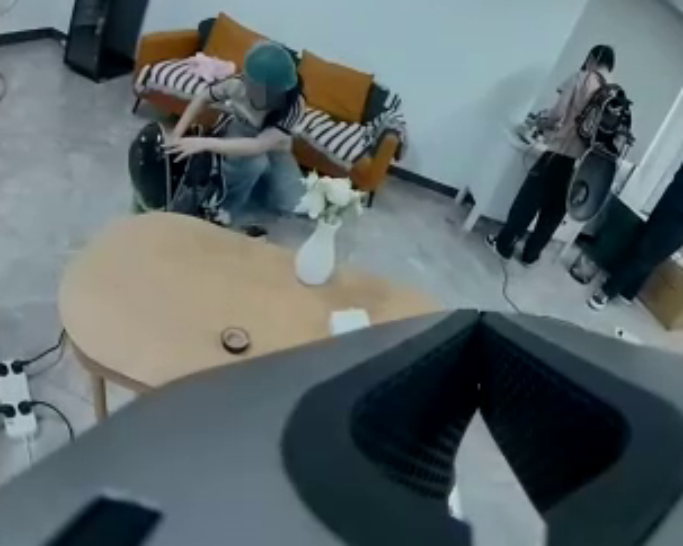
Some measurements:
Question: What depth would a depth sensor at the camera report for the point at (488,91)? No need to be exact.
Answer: 7 ft

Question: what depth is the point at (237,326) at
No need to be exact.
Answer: 3 ft

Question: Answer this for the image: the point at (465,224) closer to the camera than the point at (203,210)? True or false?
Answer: false

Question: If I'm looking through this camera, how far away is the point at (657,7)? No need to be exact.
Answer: 5 ft

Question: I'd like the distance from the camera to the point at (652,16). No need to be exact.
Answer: 5 ft

